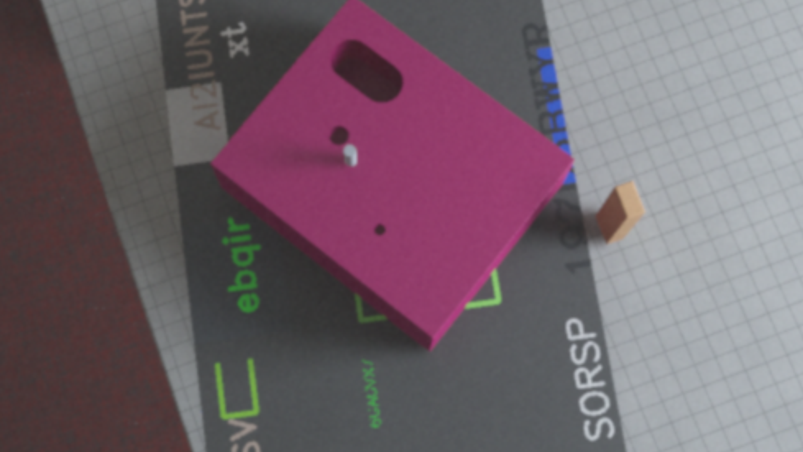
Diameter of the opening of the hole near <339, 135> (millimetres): 15
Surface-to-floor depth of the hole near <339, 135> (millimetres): 10
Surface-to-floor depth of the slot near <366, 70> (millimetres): 44
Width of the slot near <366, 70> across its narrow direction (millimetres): 32
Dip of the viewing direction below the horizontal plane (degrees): 77
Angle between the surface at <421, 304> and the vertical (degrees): 90
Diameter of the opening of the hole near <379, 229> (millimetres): 9
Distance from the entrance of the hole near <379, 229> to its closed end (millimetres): 7
